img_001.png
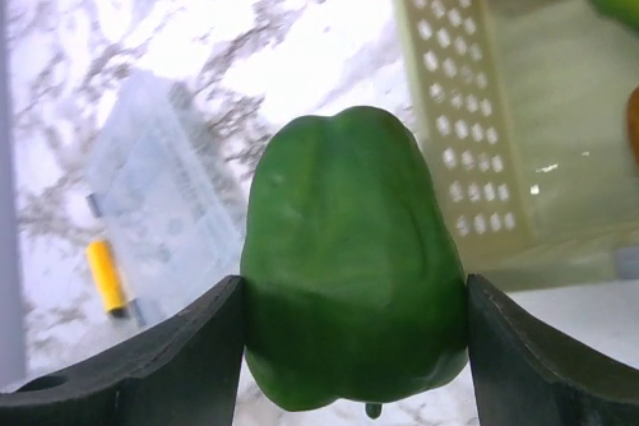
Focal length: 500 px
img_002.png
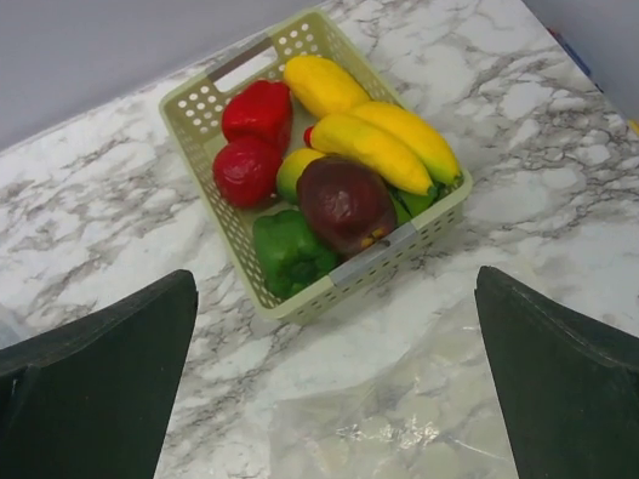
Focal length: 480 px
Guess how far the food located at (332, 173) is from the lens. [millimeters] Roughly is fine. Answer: 370
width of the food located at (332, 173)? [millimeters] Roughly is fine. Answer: 67
